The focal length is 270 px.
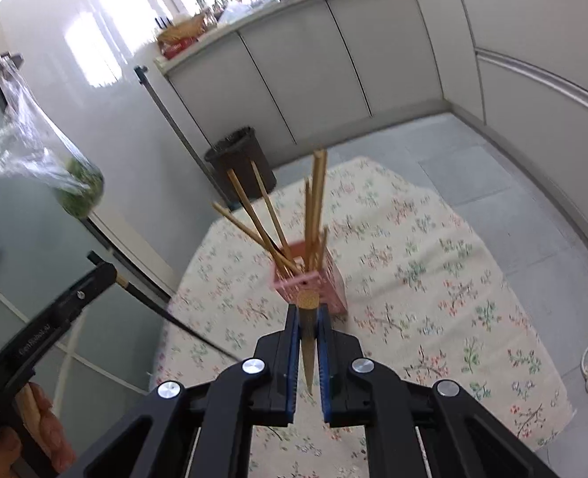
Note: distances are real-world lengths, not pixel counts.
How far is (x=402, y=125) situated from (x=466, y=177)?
568 millimetres

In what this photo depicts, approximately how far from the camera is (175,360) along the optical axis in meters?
0.454

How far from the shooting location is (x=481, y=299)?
0.294m

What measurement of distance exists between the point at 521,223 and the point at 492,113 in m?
0.449

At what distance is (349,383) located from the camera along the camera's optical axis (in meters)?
0.072

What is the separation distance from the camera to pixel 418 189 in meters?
0.500

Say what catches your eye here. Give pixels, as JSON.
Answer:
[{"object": "pink holder", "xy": [313, 286]}, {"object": "bamboo chopstick", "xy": [308, 343]}]

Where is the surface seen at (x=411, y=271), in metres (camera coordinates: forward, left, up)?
(0.371, -0.171, -0.047)

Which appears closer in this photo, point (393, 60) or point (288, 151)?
point (393, 60)

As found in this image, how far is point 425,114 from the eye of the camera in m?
1.187

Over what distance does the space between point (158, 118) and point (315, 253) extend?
0.981 m

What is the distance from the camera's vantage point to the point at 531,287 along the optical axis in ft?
1.533

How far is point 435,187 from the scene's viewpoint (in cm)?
84.9

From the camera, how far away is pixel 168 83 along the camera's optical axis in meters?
1.062

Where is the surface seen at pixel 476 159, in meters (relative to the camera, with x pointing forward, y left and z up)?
(0.846, -0.696, 0.314)

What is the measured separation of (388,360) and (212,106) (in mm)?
1289

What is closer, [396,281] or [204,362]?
[396,281]
